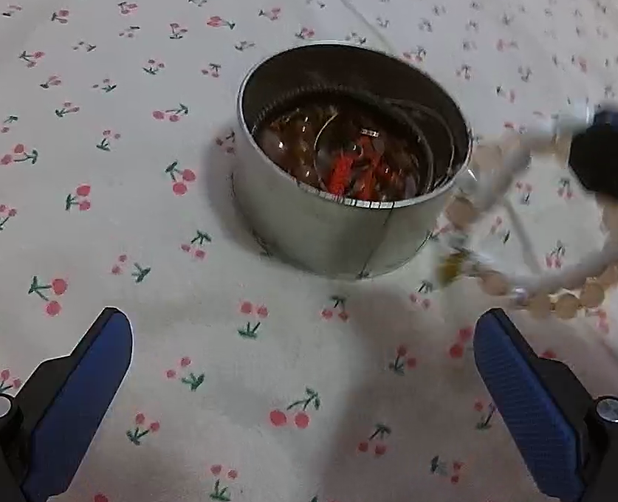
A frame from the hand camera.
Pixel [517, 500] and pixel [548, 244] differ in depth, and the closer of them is pixel [517, 500].
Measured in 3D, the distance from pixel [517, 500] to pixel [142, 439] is 5.5 inches.
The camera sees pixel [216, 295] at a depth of 6.6 inches.
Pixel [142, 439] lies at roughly 5.4 inches from the camera.
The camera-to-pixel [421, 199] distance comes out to 6.0 inches.
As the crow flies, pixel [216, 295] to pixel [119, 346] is 2.5 inches.
